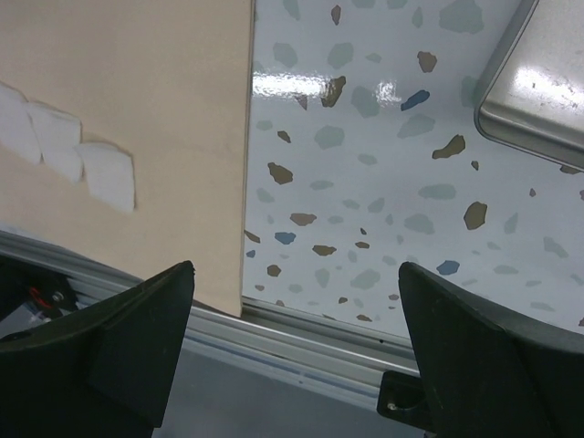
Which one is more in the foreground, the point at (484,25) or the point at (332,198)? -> The point at (484,25) is the nearer one.
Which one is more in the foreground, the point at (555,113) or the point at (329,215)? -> The point at (555,113) is the nearer one.
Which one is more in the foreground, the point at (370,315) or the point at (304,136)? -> The point at (304,136) is the nearer one.
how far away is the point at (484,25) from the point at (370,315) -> Roughly 8.6 in in a straight line.
